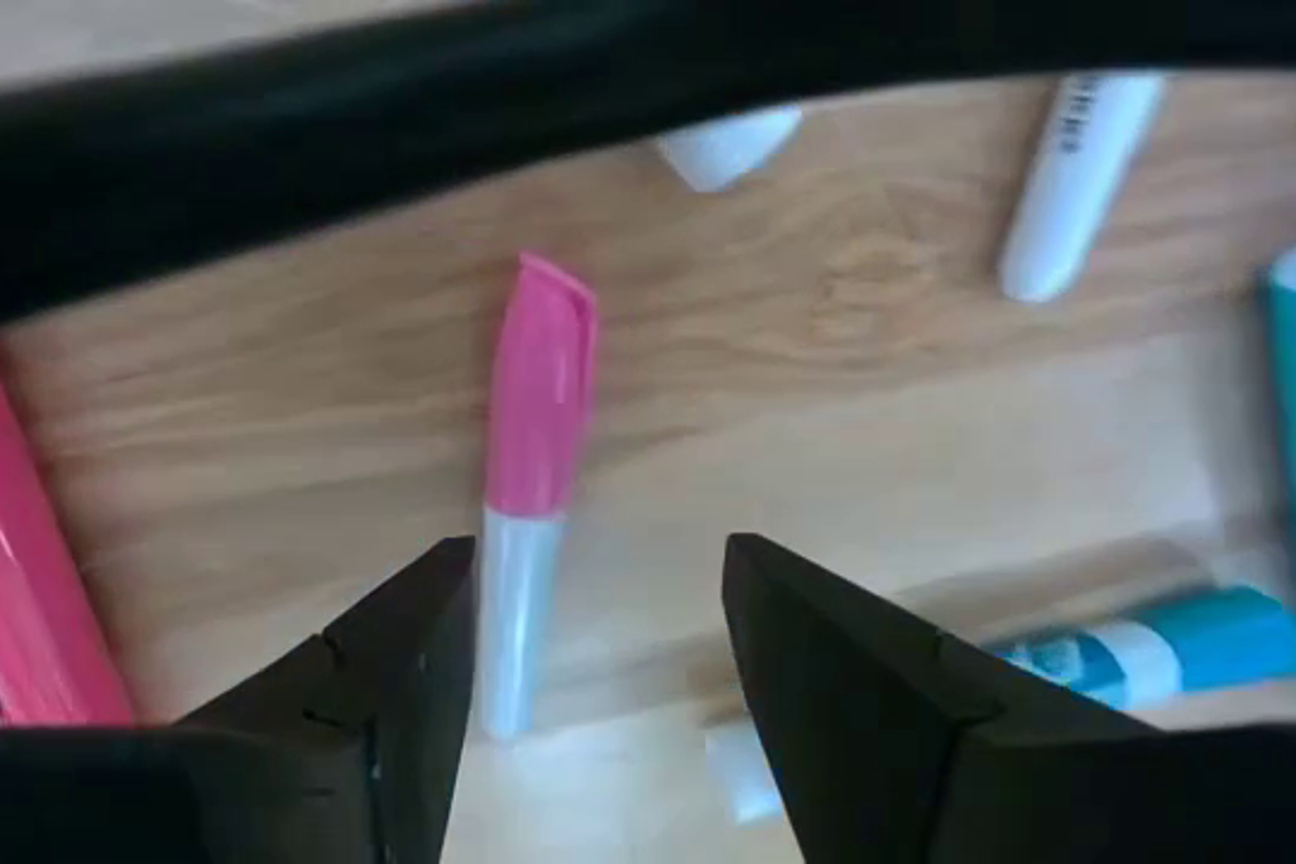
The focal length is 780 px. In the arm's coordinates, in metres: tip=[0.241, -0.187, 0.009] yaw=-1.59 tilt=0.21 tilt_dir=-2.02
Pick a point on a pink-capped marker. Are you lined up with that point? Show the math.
Pink-capped marker: pixel (534, 411)
Spot straight below the gripper: (576, 504)
Error right in the image: about -0.007 m
Error up in the image: about 0.019 m
Image right, in the arm's axes = (cos(yaw), sin(yaw)) = (cos(-1.59), sin(-1.59)) = (-0.019, -1.000)
Image up, in the arm's axes = (-sin(yaw), cos(yaw)) = (1.000, -0.019)
Move = error right * image right + error up * image up = -0.007 * (-0.019, -1.000) + 0.019 * (1.000, -0.019) = (0.019, 0.007) m
New position = tip + move = (0.241, -0.187) + (0.019, 0.007) = (0.260, -0.180) m
Length of the move = sqrt(0.019^2 + 0.007^2) = 0.02025 m
Lined up (within 0.02 m)? 0.02025 >= 0.02, so no
